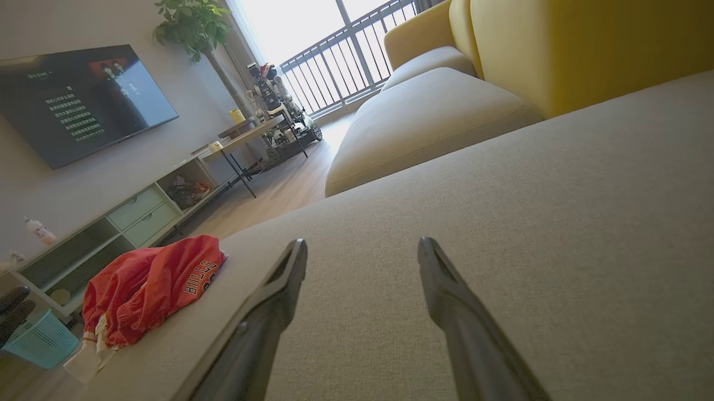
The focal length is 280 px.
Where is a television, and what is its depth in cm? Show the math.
Location: (84, 99)
Endpoints: (62, 52), (104, 148)
Apparent span = sqrt((104 - 62)**2 + (148 - 52)**2) = 105 px
True span ~ 79.9 cm
Distance from the camera = focal length * true span / apparent span = 280 * 79.9 / 105 = 213.1 cm
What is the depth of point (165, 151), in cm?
265.4
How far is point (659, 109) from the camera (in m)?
0.304
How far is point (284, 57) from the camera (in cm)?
396.5
